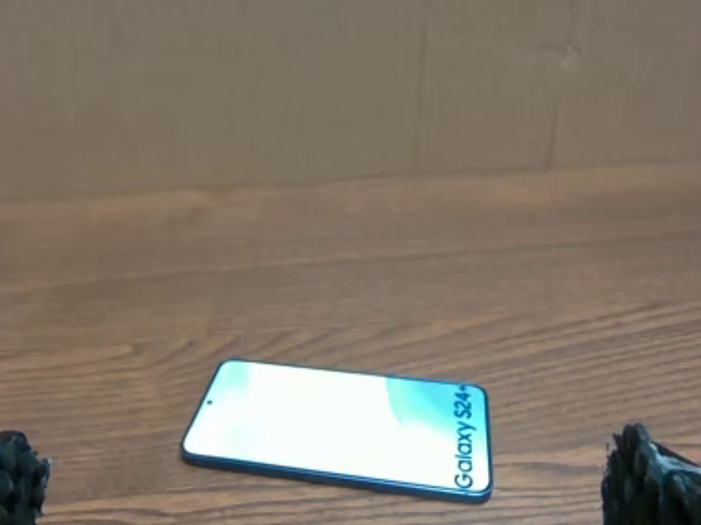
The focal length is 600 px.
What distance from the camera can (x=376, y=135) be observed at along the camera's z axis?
608 millimetres

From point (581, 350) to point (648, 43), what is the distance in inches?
14.97

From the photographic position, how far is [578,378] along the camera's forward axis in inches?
14.29

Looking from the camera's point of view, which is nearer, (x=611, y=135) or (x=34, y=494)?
(x=34, y=494)

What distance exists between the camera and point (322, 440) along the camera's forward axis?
308mm

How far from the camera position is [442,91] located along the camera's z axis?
1.956 ft

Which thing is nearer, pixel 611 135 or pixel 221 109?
pixel 221 109

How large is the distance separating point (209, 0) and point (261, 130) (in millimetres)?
126

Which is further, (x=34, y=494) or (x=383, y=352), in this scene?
(x=383, y=352)

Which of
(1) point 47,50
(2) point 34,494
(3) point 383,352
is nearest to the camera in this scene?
(2) point 34,494

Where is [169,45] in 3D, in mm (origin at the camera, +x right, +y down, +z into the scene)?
(-166, -199, 541)

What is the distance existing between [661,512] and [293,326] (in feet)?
1.087

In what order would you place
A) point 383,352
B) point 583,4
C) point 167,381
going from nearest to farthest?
1. point 167,381
2. point 383,352
3. point 583,4

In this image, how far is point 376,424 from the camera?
317mm

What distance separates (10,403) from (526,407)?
0.975 feet

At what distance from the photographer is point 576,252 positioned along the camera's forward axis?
492mm

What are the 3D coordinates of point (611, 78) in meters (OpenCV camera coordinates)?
(0.265, -0.187, 0.614)

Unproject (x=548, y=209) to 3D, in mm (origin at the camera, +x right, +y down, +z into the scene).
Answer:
(182, -49, 561)

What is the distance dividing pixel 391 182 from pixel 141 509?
41.1cm

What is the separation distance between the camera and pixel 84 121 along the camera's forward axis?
0.562 meters

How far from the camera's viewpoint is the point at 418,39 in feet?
1.867

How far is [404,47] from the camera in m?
0.571

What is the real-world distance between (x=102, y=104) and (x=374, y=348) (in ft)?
1.196
